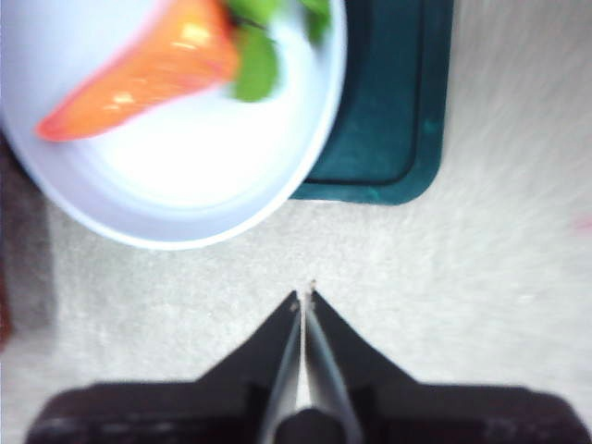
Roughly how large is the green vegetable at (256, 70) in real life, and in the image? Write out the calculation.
Actual size ≈ 3.2 cm
Endpoints: (254, 101), (260, 29)
Size in the image = √((260 - 254)² + (101 - 29)²) = 72 px
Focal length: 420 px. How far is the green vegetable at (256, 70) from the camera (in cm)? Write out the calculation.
Distance from the camera = focal length × actual size / size in the image = 420 × 3.2 / 72 = 18.7 cm
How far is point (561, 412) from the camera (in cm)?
5.4
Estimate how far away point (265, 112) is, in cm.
20.9
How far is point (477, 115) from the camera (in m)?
0.192
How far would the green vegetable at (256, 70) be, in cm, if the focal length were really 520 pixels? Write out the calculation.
Distance from the camera = focal length × actual size / size in the image = 520 × 3.2 / 72 = 23.1 cm
